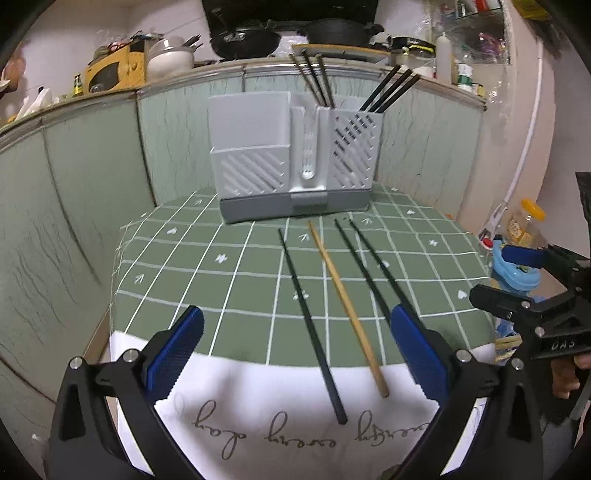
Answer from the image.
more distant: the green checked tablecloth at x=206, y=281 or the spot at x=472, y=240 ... The spot at x=472, y=240.
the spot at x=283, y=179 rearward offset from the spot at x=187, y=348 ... 22 centimetres.
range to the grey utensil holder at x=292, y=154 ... 29 centimetres.
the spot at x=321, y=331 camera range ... 19 centimetres.
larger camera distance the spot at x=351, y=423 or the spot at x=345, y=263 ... The spot at x=345, y=263.
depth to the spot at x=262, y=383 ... 15 centimetres.
